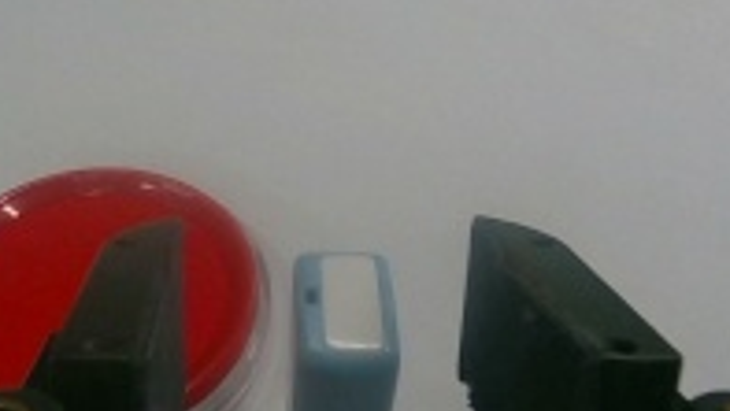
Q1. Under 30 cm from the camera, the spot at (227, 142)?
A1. Yes

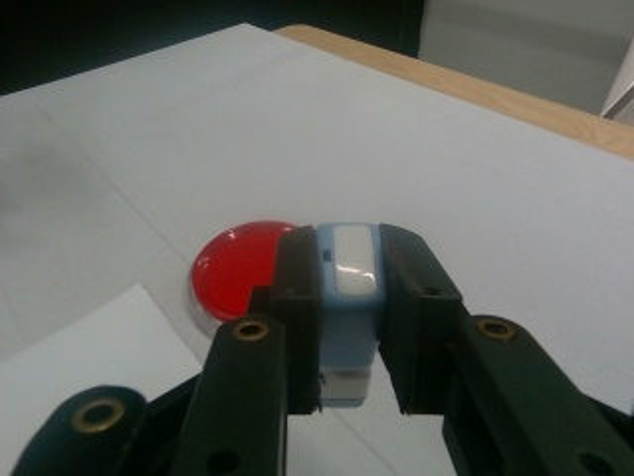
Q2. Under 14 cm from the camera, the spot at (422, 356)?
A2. Yes

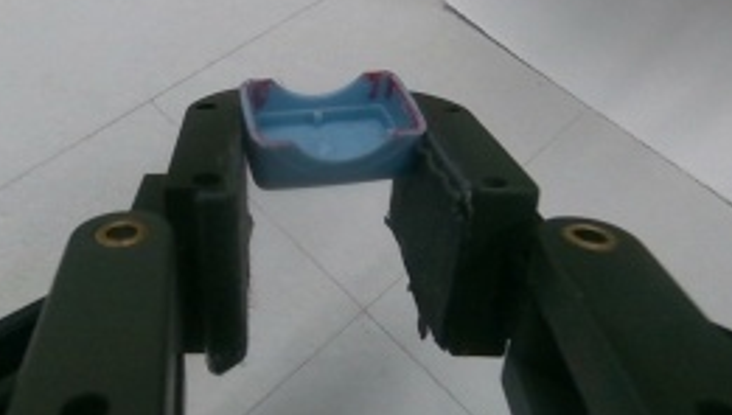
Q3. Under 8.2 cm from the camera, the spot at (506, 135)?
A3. No

